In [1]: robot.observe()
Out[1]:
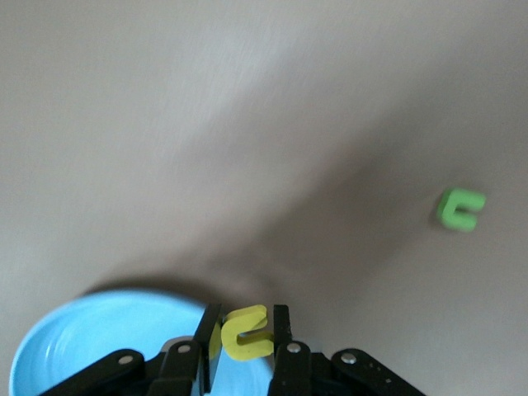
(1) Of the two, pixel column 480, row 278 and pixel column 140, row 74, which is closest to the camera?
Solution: Pixel column 140, row 74.
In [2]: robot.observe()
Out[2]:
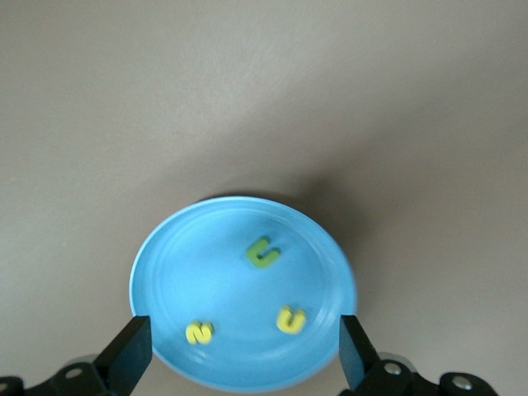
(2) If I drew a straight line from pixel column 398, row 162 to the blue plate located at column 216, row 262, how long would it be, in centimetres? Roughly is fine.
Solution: 18 cm.
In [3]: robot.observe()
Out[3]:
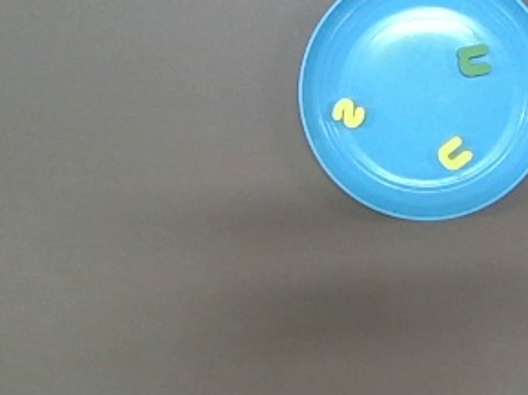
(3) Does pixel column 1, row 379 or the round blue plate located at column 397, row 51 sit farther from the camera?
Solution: Pixel column 1, row 379.
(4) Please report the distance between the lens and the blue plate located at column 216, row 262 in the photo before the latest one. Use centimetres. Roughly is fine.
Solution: 29 cm.
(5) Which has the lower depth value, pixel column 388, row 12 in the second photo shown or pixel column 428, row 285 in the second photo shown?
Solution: Pixel column 388, row 12 in the second photo shown.
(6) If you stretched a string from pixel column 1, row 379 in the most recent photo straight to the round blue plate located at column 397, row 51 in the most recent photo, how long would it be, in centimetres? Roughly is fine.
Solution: 44 cm.
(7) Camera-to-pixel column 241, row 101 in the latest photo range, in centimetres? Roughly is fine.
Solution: 57 cm.
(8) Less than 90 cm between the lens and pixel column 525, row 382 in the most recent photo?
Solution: Yes.
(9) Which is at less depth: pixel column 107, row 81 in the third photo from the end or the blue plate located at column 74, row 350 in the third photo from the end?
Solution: Pixel column 107, row 81 in the third photo from the end.
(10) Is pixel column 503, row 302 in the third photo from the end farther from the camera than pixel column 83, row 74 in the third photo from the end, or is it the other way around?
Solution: Pixel column 503, row 302 in the third photo from the end.
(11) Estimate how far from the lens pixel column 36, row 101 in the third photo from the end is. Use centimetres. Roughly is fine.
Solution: 19 cm.
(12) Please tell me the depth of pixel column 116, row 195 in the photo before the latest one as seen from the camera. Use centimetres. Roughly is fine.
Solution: 28 cm.
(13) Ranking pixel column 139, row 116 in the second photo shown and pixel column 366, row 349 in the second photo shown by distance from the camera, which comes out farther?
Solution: Pixel column 139, row 116 in the second photo shown.
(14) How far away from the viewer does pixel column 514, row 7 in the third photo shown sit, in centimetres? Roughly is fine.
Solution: 50 cm.
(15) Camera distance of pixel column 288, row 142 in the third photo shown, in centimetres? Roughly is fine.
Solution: 57 cm.
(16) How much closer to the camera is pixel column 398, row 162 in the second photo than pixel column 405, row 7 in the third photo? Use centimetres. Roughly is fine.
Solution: 26 cm.
